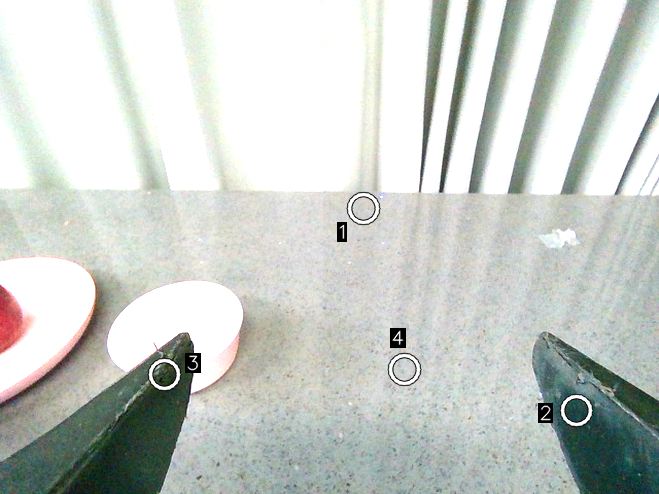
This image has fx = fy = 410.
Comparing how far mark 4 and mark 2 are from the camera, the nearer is mark 2.
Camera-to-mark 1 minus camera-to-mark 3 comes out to 57 cm.
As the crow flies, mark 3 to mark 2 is 9 cm.
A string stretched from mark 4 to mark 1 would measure 32 cm.
